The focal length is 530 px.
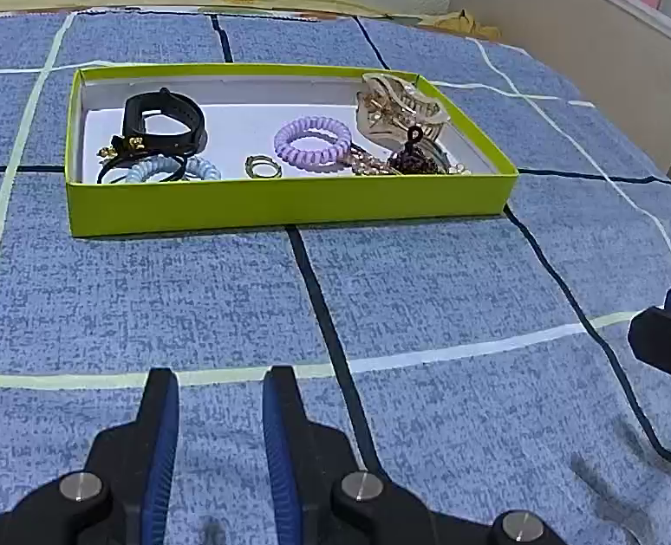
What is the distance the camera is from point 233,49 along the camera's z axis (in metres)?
0.46

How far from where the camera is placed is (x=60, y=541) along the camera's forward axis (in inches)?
2.32

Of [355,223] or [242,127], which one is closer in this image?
[355,223]

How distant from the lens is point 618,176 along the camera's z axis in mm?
468

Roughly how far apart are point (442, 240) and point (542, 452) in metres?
0.14

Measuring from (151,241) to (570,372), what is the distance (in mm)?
233

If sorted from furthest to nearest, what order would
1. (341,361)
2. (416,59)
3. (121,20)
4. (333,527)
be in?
(416,59), (121,20), (341,361), (333,527)

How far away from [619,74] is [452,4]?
2.385 ft

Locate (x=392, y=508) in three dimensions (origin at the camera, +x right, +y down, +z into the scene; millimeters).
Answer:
(10, 36, 76)

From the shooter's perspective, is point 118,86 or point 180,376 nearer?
point 180,376

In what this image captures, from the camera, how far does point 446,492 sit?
19.8cm

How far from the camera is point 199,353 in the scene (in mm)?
220

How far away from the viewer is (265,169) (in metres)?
0.33

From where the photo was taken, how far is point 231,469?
18.5cm

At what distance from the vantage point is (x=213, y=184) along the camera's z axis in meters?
0.26

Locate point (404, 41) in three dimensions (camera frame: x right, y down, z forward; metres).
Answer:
(0.088, -0.259, 0.565)

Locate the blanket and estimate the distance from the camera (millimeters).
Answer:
(140,309), 228 millimeters

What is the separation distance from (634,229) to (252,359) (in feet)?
1.12
